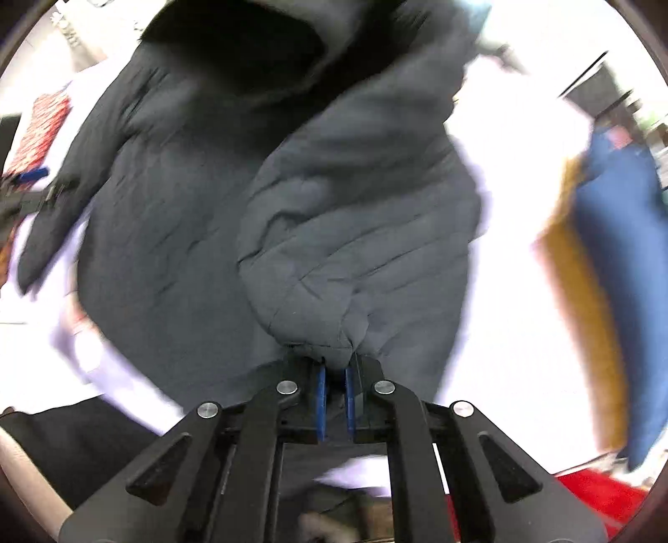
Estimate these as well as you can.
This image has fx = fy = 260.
the spot at pixel (532,280) z distance from camera - 10 inches
the spot at pixel (503,197) z distance from camera - 11 inches
the spot at pixel (542,345) z distance from camera - 9 inches
the spot at pixel (503,282) z distance from camera - 10 inches
the spot at pixel (498,101) z distance from camera - 11 inches
the spot at pixel (503,232) z distance from camera - 10 inches
sensor-to-spot at pixel (513,404) distance - 9 inches
d(the spot at pixel (498,101), the spot at pixel (532,280)) - 12 inches
